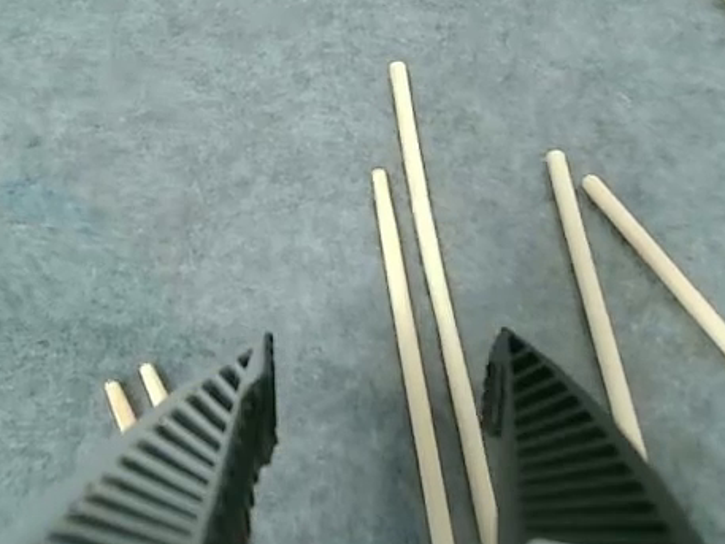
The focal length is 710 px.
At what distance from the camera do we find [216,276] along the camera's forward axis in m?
0.216

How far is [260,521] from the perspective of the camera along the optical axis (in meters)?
0.193

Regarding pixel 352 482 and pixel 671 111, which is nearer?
pixel 352 482

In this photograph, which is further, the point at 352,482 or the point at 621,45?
the point at 621,45

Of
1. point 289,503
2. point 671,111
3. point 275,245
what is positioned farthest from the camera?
point 671,111

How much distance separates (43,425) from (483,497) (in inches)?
4.79

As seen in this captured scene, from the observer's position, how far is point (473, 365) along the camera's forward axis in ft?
0.692

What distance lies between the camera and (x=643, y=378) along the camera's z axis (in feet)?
0.696

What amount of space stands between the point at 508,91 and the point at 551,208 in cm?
4.6

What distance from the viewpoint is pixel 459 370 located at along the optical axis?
8.19 inches

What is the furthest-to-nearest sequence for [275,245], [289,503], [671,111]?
[671,111], [275,245], [289,503]

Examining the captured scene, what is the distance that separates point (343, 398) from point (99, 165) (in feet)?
0.355

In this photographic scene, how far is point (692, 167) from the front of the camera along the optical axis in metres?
0.239

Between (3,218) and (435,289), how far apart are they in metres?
0.135

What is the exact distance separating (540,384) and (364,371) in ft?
0.342

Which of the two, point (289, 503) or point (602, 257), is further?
point (602, 257)

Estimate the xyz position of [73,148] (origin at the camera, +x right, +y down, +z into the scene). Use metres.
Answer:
(-0.094, -0.040, 0.229)

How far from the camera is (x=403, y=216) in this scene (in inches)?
8.94

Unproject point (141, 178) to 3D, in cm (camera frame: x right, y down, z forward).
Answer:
(-7.1, -3.0, 22.6)

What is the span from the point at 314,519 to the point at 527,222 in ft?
0.359

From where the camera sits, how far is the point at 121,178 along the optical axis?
0.741ft

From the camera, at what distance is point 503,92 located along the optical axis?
9.67 inches

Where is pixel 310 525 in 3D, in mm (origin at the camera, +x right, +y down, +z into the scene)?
(-14, 67, 193)
